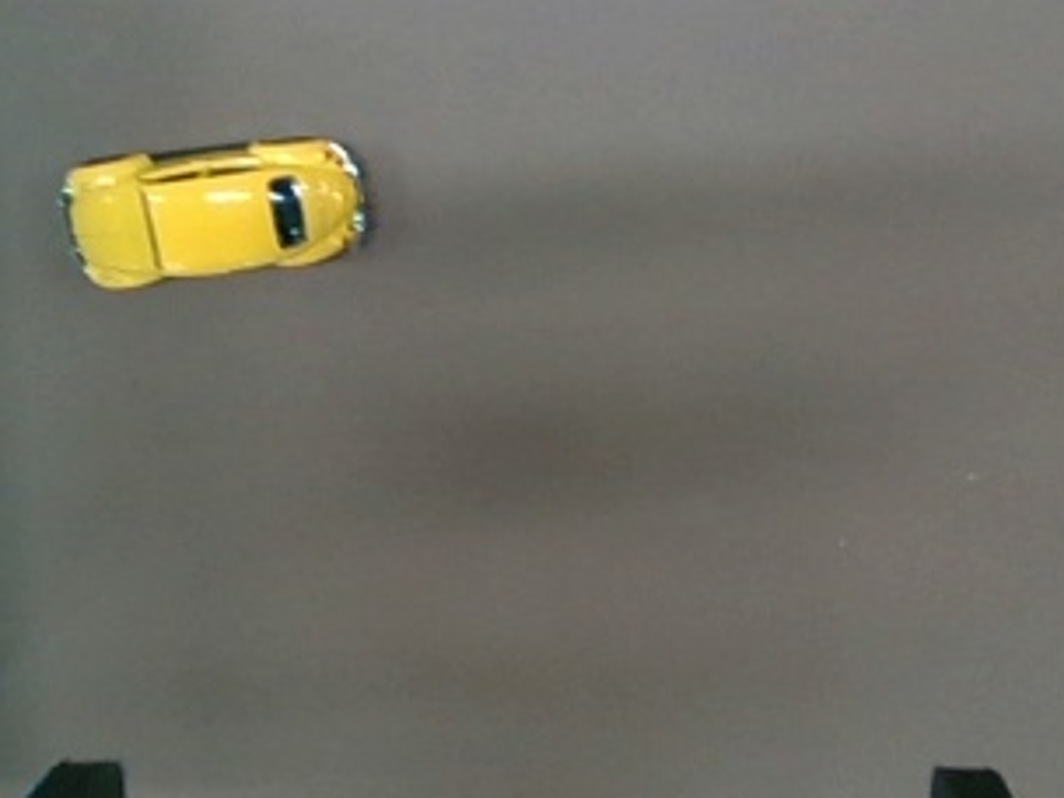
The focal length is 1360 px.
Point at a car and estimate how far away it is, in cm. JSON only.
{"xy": [155, 218], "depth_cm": 47.2}
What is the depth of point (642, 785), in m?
0.59
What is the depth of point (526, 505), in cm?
55.2
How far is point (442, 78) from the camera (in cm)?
50.5
